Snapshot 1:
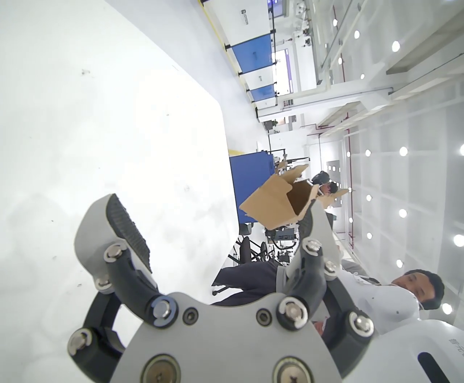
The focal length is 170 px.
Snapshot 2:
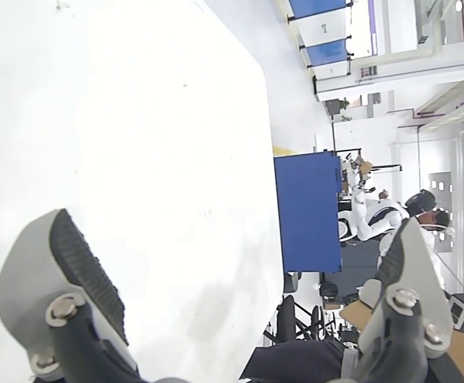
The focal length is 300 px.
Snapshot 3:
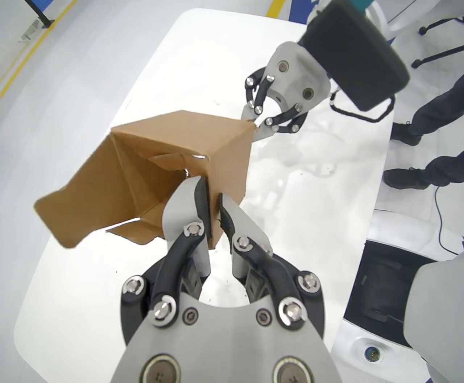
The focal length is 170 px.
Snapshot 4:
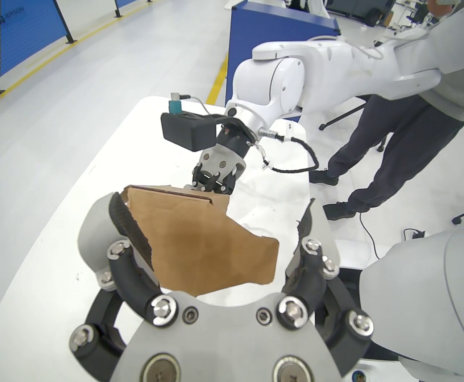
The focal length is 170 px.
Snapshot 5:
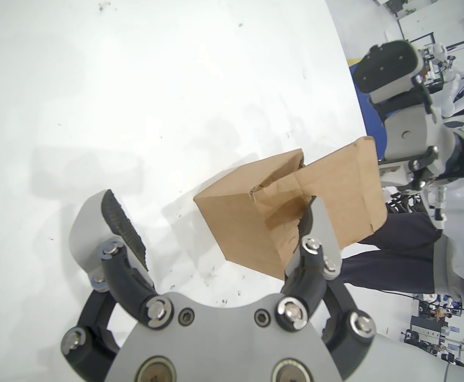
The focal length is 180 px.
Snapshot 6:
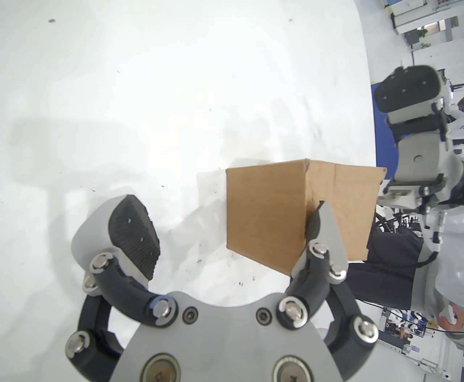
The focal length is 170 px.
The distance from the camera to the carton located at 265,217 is 0.13 m.
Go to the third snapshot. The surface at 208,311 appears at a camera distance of 0.06 m.
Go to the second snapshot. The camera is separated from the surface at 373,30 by 5.82 m.
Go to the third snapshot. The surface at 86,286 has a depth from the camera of 0.33 m.
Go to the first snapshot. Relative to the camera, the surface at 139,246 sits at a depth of 0.08 m.
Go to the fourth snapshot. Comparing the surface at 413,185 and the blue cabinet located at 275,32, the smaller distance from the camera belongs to the blue cabinet located at 275,32.
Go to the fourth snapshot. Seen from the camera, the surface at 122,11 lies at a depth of 3.24 m.
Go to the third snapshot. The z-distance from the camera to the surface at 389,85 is 0.09 m.
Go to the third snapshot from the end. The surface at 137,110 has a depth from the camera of 0.58 m.
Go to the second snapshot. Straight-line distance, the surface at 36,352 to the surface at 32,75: 0.19 m.
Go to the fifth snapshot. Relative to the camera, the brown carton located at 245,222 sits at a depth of 0.13 m.
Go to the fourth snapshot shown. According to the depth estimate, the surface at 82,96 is 1.72 m from the camera.
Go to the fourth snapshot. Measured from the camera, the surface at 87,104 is 1.65 m away.
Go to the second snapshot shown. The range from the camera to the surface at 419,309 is 0.08 m.
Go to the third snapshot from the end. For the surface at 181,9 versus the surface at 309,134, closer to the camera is the surface at 309,134.
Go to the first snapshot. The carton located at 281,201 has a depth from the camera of 0.28 m.
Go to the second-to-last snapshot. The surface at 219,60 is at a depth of 0.21 m.
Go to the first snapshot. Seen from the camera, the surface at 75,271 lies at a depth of 0.18 m.
